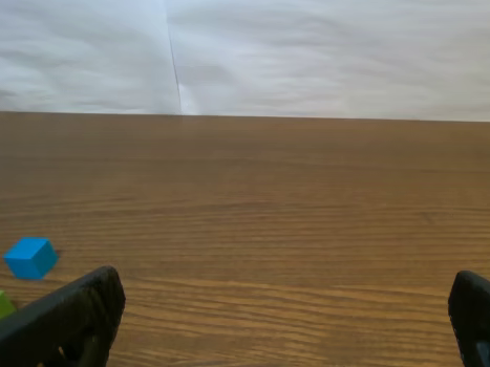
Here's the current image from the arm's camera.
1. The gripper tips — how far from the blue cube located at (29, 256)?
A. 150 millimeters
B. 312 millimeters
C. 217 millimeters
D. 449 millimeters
B.
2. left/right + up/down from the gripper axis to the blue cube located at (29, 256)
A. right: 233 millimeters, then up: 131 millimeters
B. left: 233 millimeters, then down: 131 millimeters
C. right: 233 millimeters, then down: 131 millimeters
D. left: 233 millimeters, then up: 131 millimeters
B.
